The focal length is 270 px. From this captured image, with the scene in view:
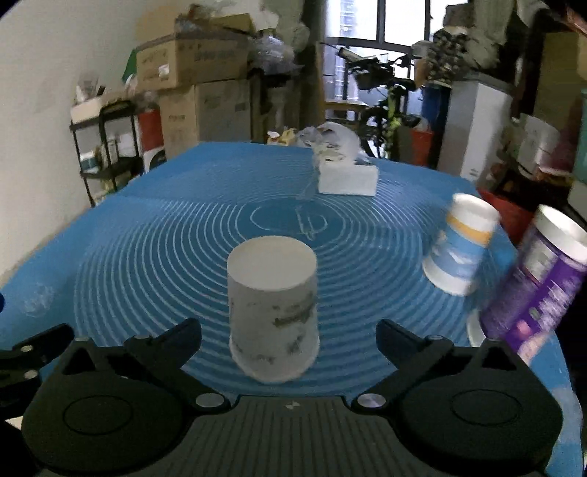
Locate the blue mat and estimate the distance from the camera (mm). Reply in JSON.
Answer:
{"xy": [165, 239], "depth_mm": 307}

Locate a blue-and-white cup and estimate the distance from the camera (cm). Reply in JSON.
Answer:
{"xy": [458, 244], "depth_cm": 22.2}

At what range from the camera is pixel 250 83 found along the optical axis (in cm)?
115.3

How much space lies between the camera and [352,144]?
371 mm

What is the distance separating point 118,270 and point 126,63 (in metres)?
1.520

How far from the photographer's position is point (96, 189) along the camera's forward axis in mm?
1105

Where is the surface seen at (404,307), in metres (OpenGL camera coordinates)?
(0.099, -0.044, -0.231)

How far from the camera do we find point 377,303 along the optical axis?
235 millimetres

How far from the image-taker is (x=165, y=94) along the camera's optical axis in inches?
36.17

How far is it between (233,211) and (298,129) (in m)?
1.907

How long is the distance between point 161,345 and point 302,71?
2199 mm

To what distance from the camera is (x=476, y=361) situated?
0.226 feet

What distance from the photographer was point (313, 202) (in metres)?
0.387

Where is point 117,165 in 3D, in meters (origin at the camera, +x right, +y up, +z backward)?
(-0.816, 0.430, -1.018)

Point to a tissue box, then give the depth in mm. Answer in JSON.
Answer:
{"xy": [346, 176], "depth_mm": 383}

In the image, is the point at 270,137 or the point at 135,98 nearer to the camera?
the point at 135,98

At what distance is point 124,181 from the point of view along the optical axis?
103.7cm

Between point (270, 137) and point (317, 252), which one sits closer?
point (317, 252)

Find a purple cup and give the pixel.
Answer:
[535,286]

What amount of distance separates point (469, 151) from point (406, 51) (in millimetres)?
2046

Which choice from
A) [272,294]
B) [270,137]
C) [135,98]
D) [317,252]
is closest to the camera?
[272,294]
